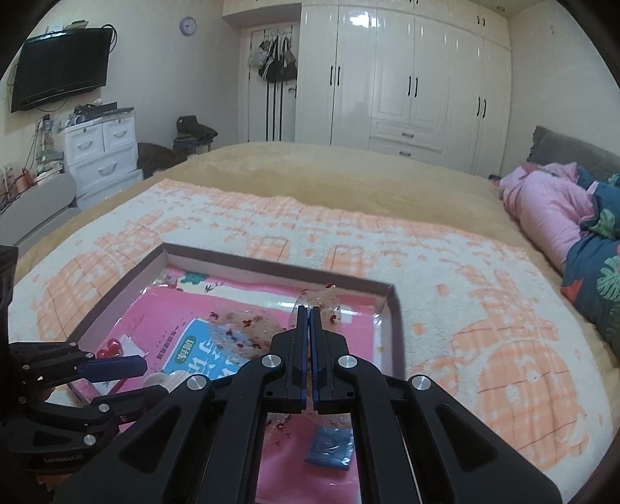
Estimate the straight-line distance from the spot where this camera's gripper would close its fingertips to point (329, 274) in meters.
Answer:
0.130

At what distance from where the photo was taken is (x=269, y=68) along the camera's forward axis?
7.634ft

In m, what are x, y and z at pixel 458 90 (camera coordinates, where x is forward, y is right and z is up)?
(1.626, 1.542, 1.686)

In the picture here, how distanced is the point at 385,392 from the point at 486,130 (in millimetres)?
2868

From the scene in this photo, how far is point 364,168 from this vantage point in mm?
894

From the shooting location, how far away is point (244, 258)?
10.67 inches

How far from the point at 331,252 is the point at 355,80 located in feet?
7.825

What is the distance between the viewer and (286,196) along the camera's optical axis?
54.6 centimetres

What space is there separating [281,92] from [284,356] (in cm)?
327.5

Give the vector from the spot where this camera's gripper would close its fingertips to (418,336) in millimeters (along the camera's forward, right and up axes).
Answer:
(94, 116, -50)

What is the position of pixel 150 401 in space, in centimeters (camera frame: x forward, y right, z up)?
(10.4, -9.8, -9.2)

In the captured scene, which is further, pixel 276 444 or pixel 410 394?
pixel 276 444

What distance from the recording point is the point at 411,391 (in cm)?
6.2

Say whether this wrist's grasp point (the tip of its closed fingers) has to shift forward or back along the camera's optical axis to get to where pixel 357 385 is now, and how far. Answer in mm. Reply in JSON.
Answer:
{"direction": "back", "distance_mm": 63}

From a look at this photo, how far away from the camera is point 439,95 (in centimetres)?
173.0

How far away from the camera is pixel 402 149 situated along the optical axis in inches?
85.20

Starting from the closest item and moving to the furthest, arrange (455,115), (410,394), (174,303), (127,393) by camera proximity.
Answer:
(410,394) → (127,393) → (174,303) → (455,115)

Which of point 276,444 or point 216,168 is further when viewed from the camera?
point 216,168

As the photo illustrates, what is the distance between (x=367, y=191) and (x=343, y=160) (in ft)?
1.493

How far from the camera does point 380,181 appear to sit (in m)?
0.751

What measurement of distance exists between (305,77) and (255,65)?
1036mm

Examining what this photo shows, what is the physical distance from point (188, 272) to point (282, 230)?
0.557 ft

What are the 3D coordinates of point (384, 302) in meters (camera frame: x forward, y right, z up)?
(0.246, 0.084, -0.051)

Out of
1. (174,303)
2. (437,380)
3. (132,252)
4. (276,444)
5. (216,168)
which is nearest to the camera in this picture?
(276,444)

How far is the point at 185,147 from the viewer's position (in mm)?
1806

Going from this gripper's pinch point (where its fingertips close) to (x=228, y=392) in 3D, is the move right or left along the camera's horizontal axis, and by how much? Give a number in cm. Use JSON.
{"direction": "left", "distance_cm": 2.8}

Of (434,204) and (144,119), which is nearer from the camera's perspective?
(434,204)
